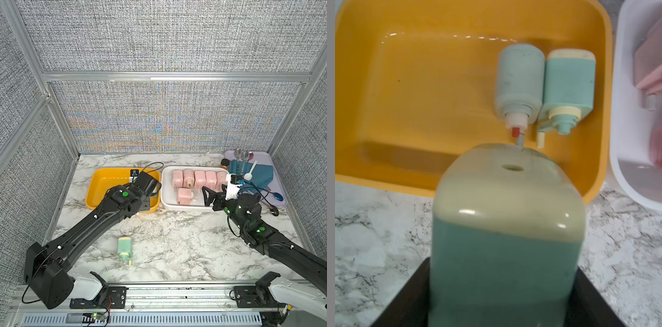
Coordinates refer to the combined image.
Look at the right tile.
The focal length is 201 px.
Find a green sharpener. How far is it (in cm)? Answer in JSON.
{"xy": [506, 217], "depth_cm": 6.1}
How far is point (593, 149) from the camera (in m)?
0.223
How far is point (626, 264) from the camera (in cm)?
25.6
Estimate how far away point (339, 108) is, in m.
0.279
